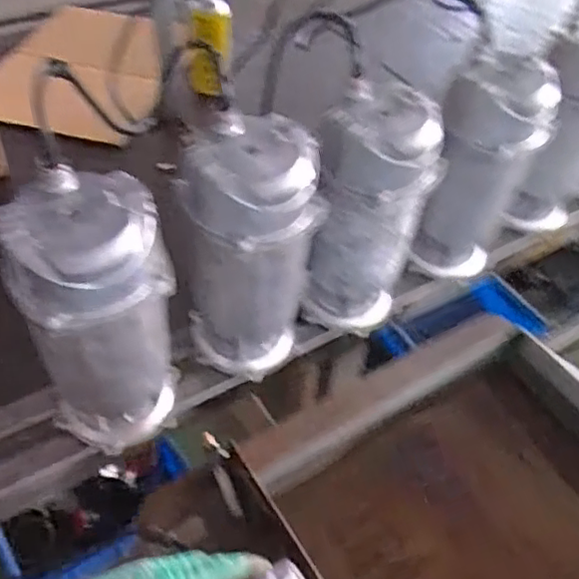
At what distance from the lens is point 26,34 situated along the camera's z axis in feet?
4.447

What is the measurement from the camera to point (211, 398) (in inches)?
29.75

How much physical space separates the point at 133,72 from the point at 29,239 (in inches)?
32.55

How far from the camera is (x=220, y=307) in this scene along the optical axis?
0.684 m

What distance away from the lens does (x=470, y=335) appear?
810mm

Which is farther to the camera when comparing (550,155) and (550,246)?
(550,246)

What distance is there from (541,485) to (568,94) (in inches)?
19.66

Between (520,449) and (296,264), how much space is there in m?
0.410

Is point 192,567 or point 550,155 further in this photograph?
point 550,155

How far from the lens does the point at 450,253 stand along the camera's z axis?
0.890m

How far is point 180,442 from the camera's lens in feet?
4.425

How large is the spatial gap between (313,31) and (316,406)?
45.3 cm

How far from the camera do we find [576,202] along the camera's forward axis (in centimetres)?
104.3

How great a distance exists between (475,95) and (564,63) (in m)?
0.128

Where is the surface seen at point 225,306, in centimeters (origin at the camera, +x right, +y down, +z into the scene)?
(-7.0, 1.9, 67.8)

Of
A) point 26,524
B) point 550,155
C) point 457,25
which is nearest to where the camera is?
point 550,155

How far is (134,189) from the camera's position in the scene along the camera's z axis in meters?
0.520

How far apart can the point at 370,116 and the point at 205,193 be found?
0.196 meters

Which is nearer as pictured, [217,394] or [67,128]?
[217,394]

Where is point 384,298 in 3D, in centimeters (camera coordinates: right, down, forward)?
(12.8, 1.2, 83.8)

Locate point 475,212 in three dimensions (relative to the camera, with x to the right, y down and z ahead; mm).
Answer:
(257, -106, 852)

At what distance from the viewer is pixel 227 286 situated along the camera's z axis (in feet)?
2.123

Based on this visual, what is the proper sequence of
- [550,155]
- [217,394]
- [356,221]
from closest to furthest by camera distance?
[356,221] → [217,394] → [550,155]
